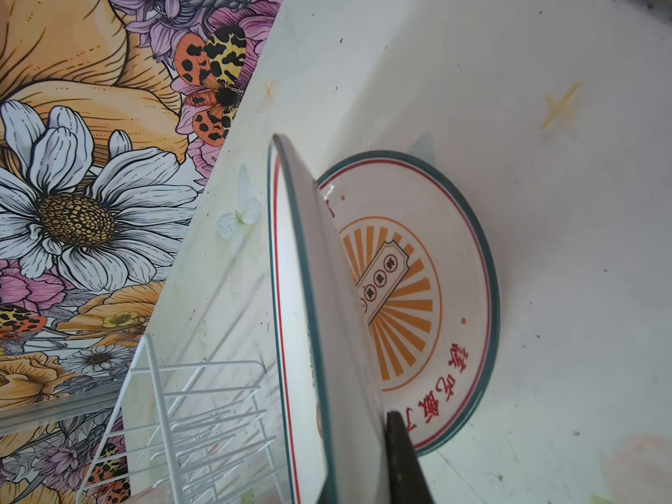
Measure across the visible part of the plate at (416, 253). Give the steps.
Real size ≈ 16.6 cm
Opposite edges: (383, 150), (464, 422)
Size in the image = √((464 − 383)² + (422 − 150)²) = 284 px
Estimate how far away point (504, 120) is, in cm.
16.6
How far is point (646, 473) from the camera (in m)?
0.12
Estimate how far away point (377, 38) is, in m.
0.23
